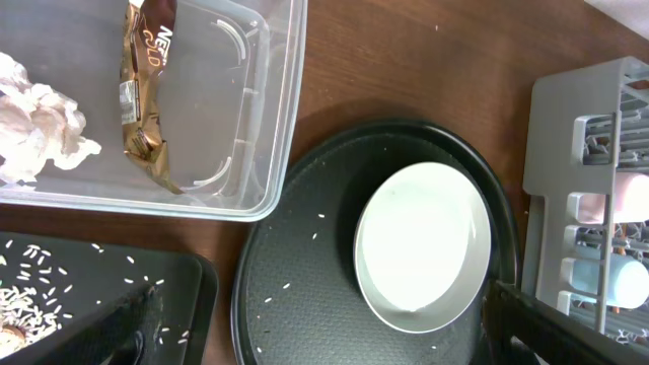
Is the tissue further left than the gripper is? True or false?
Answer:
true
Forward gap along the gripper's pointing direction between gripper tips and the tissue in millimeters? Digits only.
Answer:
134
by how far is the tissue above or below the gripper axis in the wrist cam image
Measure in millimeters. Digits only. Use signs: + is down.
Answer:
-18
